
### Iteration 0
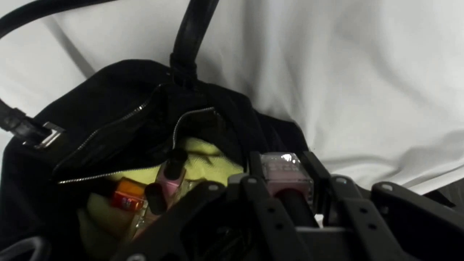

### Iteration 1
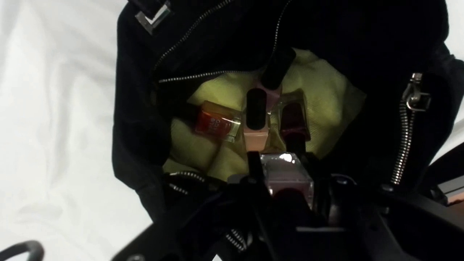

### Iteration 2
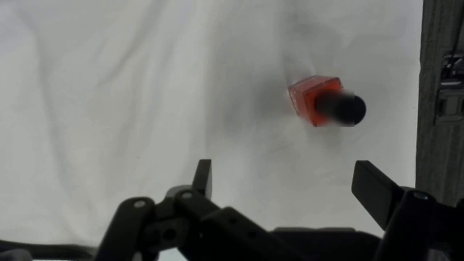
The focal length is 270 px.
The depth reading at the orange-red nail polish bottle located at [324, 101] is 6 in.
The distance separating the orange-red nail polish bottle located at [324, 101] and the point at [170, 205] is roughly 4 in.
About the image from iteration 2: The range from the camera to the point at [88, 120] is 9 in.
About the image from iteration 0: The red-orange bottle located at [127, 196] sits 12 in from the camera.
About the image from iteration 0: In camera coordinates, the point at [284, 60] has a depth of 11 in.
